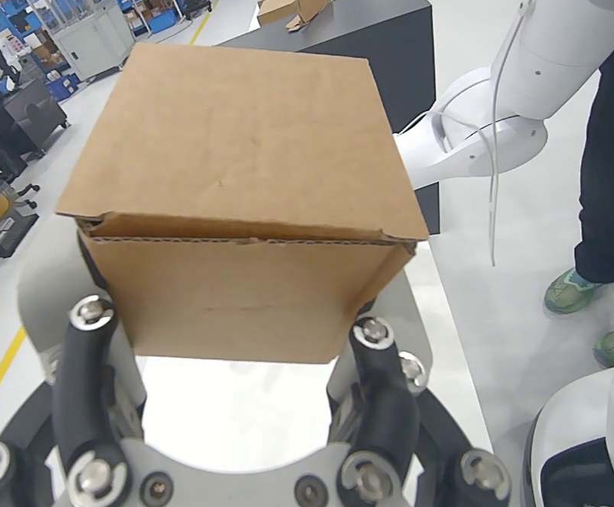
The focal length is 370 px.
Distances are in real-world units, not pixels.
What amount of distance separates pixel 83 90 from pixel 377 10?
584.7 cm

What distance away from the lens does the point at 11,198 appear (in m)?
2.61

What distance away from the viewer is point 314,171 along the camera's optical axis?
9.1 centimetres

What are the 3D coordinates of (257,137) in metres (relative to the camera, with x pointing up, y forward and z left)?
(0.031, 0.094, 0.013)

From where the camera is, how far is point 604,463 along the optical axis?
2.705ft

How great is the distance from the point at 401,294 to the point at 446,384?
533 mm

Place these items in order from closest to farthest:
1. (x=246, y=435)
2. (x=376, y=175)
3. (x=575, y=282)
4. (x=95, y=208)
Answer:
(x=95, y=208)
(x=376, y=175)
(x=246, y=435)
(x=575, y=282)

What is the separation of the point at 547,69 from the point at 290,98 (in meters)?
0.37

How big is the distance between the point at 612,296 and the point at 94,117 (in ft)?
16.02

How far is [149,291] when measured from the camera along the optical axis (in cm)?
9.2

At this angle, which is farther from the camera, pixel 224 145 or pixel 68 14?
pixel 68 14

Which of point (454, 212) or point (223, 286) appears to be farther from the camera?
point (454, 212)

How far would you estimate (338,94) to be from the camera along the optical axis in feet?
0.37

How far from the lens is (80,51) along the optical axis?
15.912 feet

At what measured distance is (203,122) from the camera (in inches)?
3.70

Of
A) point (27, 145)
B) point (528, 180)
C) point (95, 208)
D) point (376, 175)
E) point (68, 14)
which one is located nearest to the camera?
point (95, 208)

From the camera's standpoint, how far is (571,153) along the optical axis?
1747 mm

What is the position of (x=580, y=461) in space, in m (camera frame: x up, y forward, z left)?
(-0.428, 0.830, -0.563)

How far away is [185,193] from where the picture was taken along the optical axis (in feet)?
0.26

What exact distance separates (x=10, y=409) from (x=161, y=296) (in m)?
2.13

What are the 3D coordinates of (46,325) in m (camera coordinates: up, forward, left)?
(-0.018, 0.079, 0.063)

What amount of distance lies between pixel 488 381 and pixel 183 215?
53.96 inches

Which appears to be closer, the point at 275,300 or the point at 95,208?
the point at 95,208
